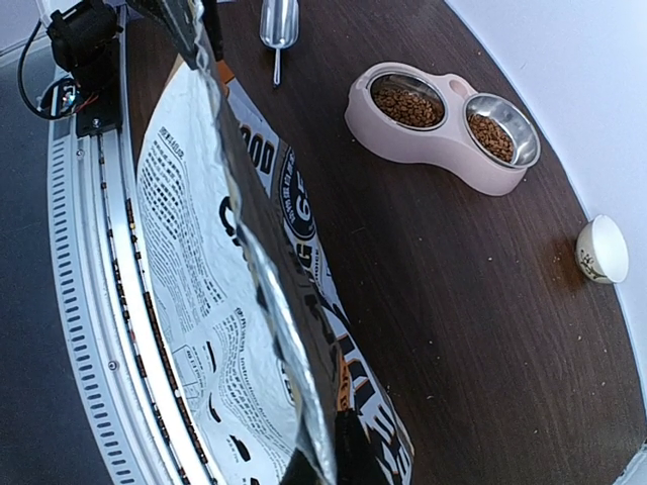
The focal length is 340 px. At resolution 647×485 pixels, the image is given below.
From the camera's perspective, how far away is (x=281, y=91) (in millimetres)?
459

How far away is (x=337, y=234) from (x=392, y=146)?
0.144m

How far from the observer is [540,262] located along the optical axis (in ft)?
1.524

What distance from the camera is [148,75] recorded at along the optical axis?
0.426 m

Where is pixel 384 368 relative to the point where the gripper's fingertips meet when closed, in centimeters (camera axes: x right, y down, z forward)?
(6.2, 9.0, 27.5)

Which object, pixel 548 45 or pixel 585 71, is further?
pixel 548 45

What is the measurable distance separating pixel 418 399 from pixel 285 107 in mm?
415

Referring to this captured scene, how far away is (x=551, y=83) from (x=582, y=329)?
470 mm

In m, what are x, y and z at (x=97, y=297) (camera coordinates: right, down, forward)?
(-0.258, 0.064, 0.321)

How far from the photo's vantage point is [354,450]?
67 mm

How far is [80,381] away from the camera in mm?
286

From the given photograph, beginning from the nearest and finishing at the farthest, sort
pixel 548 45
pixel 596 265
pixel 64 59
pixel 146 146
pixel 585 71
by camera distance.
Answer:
pixel 146 146 → pixel 64 59 → pixel 596 265 → pixel 585 71 → pixel 548 45

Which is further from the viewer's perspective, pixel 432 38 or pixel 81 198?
pixel 432 38

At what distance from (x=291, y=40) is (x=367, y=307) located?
15.51 inches

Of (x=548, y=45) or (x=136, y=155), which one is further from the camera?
(x=548, y=45)

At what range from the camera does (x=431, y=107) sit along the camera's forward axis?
47.2 cm

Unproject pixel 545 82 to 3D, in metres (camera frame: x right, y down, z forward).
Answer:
(0.439, -0.319, 0.546)

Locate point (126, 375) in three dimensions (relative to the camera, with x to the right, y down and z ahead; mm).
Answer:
(-215, 145, 304)

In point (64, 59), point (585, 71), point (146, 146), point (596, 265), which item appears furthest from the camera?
point (585, 71)

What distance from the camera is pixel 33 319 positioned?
290 millimetres

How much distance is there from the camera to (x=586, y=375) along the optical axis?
1.386 feet

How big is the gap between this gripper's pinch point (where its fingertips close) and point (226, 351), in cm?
8.0

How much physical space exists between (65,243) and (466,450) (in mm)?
555

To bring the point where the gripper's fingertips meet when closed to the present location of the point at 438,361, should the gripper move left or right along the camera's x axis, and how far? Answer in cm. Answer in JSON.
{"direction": "right", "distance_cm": 13.1}

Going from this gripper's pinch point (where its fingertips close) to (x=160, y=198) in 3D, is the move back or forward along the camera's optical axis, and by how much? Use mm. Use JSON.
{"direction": "forward", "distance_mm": 81}

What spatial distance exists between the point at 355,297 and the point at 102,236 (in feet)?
1.007

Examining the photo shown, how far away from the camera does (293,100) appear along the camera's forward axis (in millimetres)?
458
